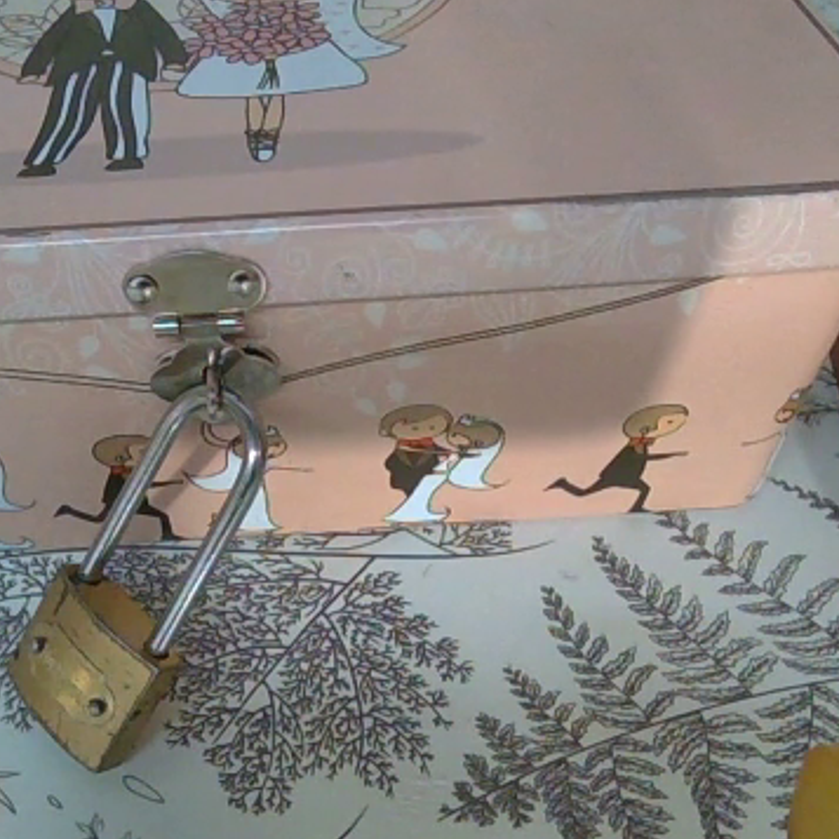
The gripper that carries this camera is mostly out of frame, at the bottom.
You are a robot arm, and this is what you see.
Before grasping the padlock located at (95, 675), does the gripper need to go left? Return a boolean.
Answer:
True
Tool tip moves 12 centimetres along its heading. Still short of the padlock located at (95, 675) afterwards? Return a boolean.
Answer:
False
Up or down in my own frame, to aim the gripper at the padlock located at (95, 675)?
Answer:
Down
